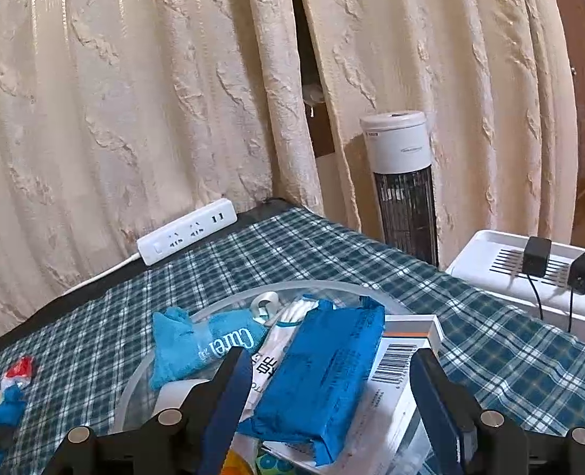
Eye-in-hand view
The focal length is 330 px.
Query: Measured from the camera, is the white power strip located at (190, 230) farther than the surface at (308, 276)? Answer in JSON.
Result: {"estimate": true}
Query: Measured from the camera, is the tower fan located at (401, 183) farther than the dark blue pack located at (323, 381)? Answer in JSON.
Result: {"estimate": true}
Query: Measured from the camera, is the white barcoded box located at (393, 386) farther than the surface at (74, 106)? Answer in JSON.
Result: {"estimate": false}
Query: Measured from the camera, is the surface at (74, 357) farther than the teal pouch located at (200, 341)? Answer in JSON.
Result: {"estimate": true}
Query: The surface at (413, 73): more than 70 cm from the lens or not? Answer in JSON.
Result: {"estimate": false}
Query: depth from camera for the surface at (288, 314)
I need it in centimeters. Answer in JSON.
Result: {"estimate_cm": 21.1}
